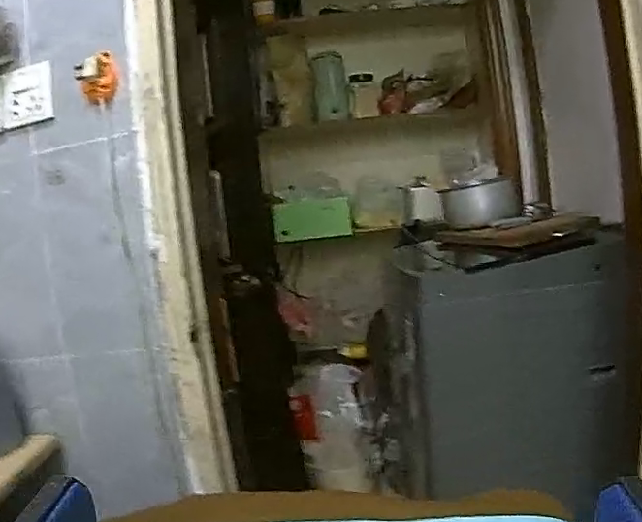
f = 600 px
[request] distance from pixel (589,488) to pixel (332,0)? In feet, please. Tell me briefly.
[reply] 5.9 feet
[request] distance from pixel (571,424) to pixel (153,3)? In feet, please. Tell me briefly.
[reply] 3.7 feet
[request] distance from pixel (481,119) to pixel (401,64)? In feet, please. Tell me briefly.
[reply] 1.2 feet
[request] Tell me the distance from the viewpoint to pixel (481,119). In feet, please. Tell me briefly.
[reply] Somewhere near 6.7 feet.
[request] Does pixel (332,0) appear deeper in the image than pixel (153,3)? True or false?
[reply] True
[request] I want to know how far pixel (571,424) is from the camera. In feet, please. Tell me briefly.
[reply] Estimated at 3.9 feet.
[request] Looking at this photo, would you say pixel (589,488) is nearer to the camera than pixel (323,396)? True or false?
[reply] True
